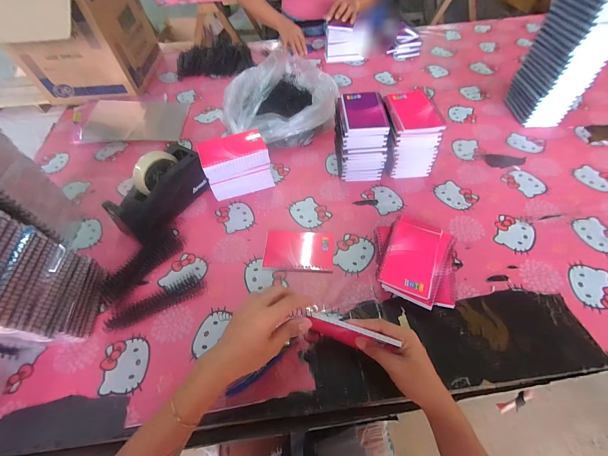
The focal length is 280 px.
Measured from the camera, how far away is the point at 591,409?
3.753 ft

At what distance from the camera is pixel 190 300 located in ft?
1.608

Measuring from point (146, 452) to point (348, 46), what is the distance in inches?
45.14

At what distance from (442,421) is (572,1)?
2.789 ft

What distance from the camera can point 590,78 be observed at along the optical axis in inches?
24.42

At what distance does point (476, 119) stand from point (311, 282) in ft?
2.164

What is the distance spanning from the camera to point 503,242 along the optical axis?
20.87 inches

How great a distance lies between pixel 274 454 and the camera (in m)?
0.486

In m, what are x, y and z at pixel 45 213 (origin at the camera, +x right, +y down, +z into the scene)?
(-0.482, -0.027, 0.517)

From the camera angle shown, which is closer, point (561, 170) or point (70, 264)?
point (70, 264)

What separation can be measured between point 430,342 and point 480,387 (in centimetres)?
8.4

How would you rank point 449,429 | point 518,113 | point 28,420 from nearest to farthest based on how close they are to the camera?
point 449,429, point 28,420, point 518,113

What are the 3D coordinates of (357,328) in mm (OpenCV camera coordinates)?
(72, 135, 372)

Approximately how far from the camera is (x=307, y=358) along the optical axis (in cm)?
42.5

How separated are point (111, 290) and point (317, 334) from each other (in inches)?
14.60

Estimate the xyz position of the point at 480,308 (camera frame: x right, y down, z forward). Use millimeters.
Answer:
(292, 134, 458)

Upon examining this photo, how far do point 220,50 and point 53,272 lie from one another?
0.876 metres

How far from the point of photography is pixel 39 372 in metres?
0.433

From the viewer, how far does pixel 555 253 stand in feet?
1.680

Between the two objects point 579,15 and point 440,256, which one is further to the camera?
point 579,15

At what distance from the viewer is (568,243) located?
526mm

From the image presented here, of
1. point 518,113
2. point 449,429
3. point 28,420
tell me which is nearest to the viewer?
point 449,429

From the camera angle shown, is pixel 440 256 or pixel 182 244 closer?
pixel 440 256
